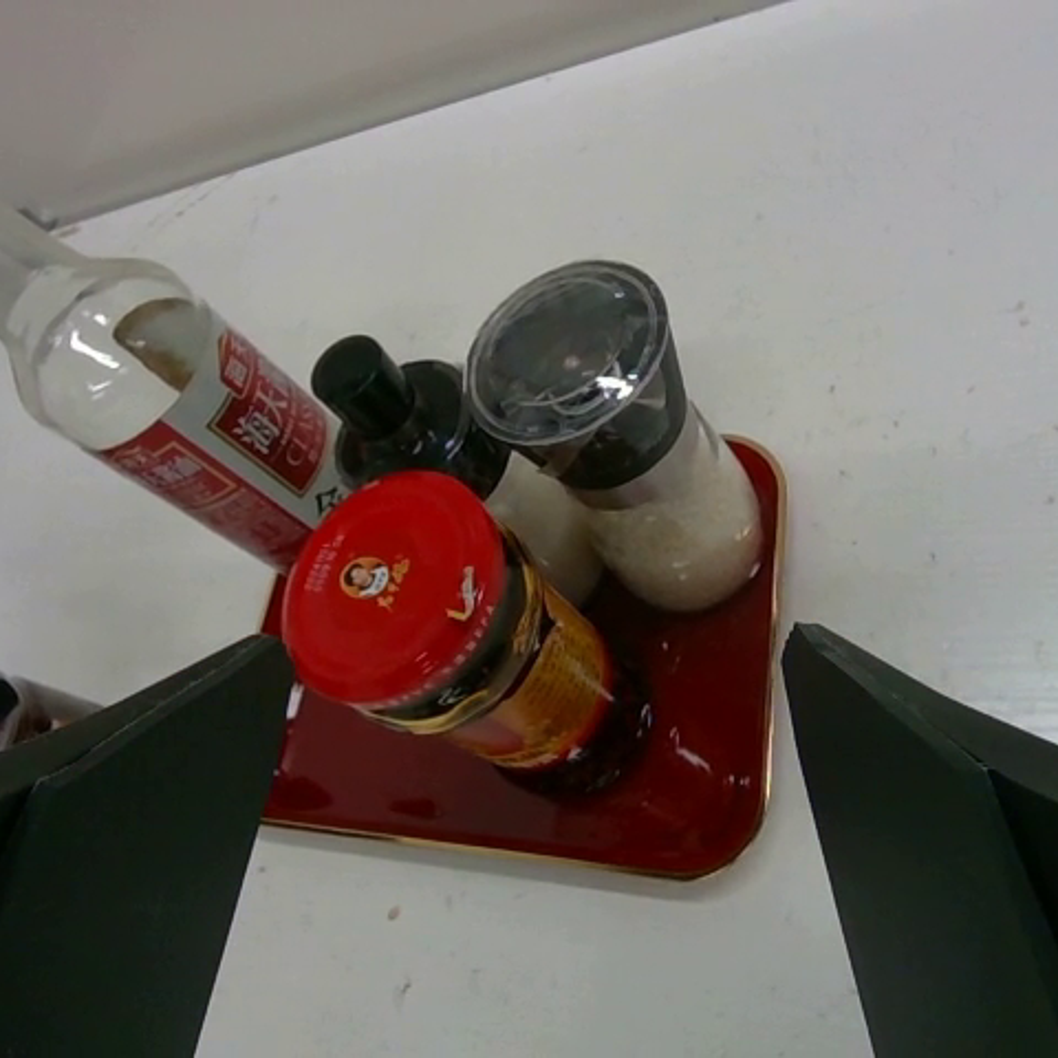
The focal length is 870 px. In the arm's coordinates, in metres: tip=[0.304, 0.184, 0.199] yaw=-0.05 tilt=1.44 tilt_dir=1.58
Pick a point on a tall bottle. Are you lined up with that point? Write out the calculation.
Tall bottle: at (126, 364)
Where the gripper would land if it went straight down: (773, 850)
Offset right in the image ≈ -0.138 m
Offset up in the image ≈ 0.120 m
Image right, in the arm's axes = (cos(yaw), sin(yaw)) = (cos(-0.05), sin(-0.05)) = (0.999, -0.050)
Image up, in the arm's axes = (-sin(yaw), cos(yaw)) = (0.050, 0.999)
Move = offset right × image right + offset up × image up = -0.138 × (0.999, -0.050) + 0.120 × (0.050, 0.999) = (-0.132, 0.127) m
New position = tip + move = (0.304, 0.184) + (-0.132, 0.127) = (0.172, 0.311) m
Distance to move = √((-0.132)² + 0.127²) = 0.183 m
Lined up (within 0.02 m)? 0.183 ≥ 0.02, so no
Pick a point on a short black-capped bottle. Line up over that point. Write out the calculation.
Short black-capped bottle: at (406, 413)
Where the gripper would land if it went straight down: (773, 850)
Offset right in the image ≈ -0.069 m
Offset up in the image ≈ 0.113 m
Image right, in the arm's axes = (cos(yaw), sin(yaw)) = (cos(-0.05), sin(-0.05)) = (0.999, -0.050)
Image up, in the arm's axes = (-sin(yaw), cos(yaw)) = (0.050, 0.999)
Move = offset right × image right + offset up × image up = -0.069 × (0.999, -0.050) + 0.113 × (0.050, 0.999) = (-0.063, 0.116) m
New position = tip + move = (0.304, 0.184) + (-0.063, 0.116) = (0.241, 0.300) m
Distance to move = √((-0.063)² + 0.116²) = 0.132 m
Lined up to begin with (within 0.02 m)? 0.132 ≥ 0.02, so no
